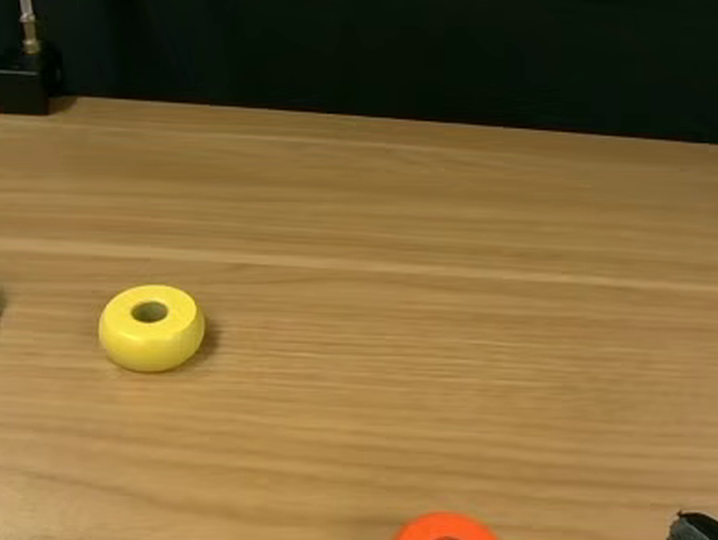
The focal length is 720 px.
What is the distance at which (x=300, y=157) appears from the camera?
0.531 m

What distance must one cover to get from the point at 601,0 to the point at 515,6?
0.244 feet

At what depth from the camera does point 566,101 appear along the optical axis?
692 millimetres

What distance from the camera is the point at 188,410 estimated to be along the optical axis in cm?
30.7

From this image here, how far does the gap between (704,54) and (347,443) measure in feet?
1.807

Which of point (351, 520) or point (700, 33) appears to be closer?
point (351, 520)

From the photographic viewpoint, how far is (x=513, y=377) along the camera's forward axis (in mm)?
351

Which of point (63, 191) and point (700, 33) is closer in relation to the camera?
point (63, 191)

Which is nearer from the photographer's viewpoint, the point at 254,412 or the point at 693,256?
the point at 254,412

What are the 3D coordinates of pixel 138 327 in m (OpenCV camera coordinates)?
(-0.101, 0.026, 0.319)

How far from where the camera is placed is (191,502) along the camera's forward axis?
0.879 feet

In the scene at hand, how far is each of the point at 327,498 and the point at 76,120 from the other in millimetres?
401

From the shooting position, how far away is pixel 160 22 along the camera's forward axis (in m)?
0.671

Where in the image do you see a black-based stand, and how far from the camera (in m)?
(24,78), 0.537 m

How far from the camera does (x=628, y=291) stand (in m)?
0.427

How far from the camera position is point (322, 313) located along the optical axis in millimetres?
376

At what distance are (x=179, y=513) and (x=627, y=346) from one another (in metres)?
0.245

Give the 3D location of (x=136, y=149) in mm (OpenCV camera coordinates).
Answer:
(-163, -88, 516)
